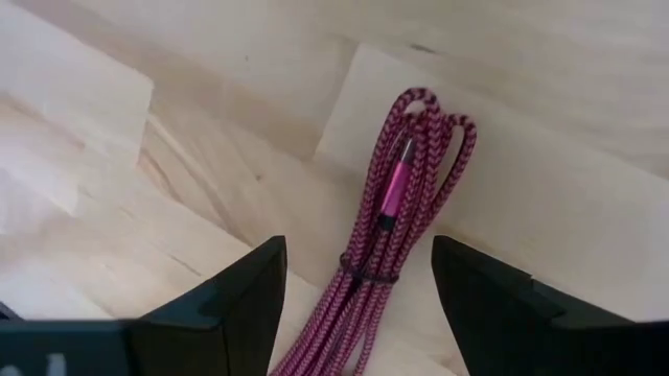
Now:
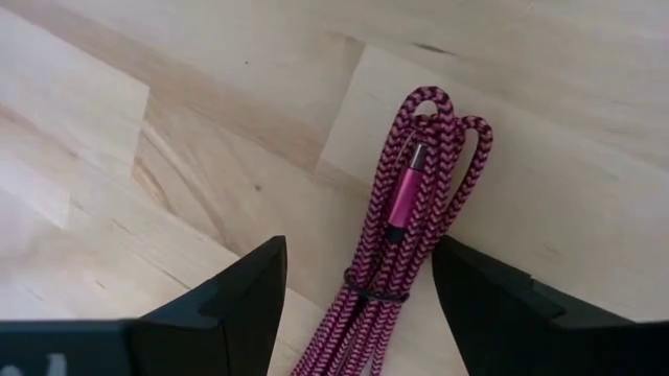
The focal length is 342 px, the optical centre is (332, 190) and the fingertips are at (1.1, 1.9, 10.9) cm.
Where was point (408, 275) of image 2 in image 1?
[398, 259]
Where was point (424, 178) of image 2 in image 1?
[414, 171]
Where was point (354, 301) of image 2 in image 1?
[349, 282]
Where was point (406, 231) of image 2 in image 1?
[396, 219]
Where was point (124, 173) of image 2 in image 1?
[131, 163]
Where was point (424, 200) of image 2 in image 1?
[413, 191]
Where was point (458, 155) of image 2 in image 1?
[445, 149]
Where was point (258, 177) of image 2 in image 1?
[259, 167]
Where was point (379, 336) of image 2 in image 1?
[372, 314]
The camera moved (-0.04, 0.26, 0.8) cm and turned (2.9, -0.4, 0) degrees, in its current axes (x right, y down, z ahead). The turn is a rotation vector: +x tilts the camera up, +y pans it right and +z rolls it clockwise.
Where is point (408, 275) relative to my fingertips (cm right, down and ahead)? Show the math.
Match in image 1: (398, 259)
Lens distortion: small
Without the rotation = (398, 259) rotated by (-2.9, 0.4, 0) degrees = (401, 277)
Disparity in x = 401 - 408 = -7 px, too small to triangulate
Estimated depth ≈ 10.2 cm
Right of the camera = (x - centre x) * depth / focal length = (408 - 332) * 10.2 / 342 = 2.3 cm
Down from the camera = (y - centre y) * depth / focal length = (275 - 190) * 10.2 / 342 = 2.5 cm
Offset = (right, down, depth) - fingertips = (2.3, 2.5, 10.2) - (1.1, 1.9, 10.9) = (1.2, 0.6, -0.7) cm
Between the fingers? yes
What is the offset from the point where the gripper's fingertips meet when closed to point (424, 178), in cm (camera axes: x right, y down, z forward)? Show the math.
Match in image 1: (414, 171)
Lens distortion: small
Without the rotation = (414, 171) rotated by (-2.9, 0.4, 0) degrees = (416, 188)
Disparity in y = 188 - 178 = 10 px
Pixels from centre = 188 - 190 = -2 px
Depth = (focal length * move down - pixels from centre * move ahead) / disparity = (342 * 0.26 - (-2) * 0.8) / 10 = (88.92 - (-1.6)) / 10 = 90.52 / 10 = 9.1 cm
Right of the camera = (x - centre x) * depth / focal length = (424 - 332) * 9.1 / 342 = 2.4 cm
Down from the camera = (y - centre y) * depth / focal length = (178 - 190) * 9.1 / 342 = -0.3 cm
Offset = (right, down, depth) - fingertips = (2.4, -0.3, 9.1) - (1.1, 1.9, 10.9) = (1.3, -2.2, -1.8) cm
Between the fingers? no
